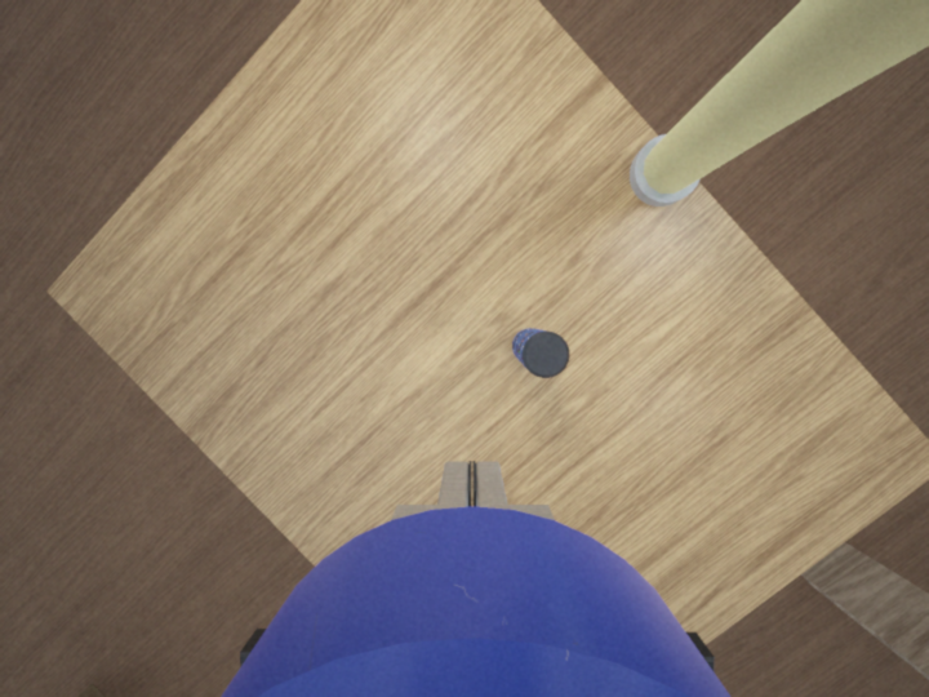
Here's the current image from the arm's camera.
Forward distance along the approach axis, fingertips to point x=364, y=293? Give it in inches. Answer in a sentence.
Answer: The fingertips would come level with point x=364, y=293 after a forward move of 14.3 inches.
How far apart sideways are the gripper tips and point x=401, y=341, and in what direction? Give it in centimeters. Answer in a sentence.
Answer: Lining my fingers up with point x=401, y=341 takes a sideways move of 10.7 centimeters left.
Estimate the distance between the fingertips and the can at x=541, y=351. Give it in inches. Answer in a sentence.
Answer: Measured from the fingertips, the can at x=541, y=351 is 9.4 inches away.
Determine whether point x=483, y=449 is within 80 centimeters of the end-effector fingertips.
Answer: Yes
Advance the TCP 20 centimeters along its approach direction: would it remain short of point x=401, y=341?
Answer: Yes
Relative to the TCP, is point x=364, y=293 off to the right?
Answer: No
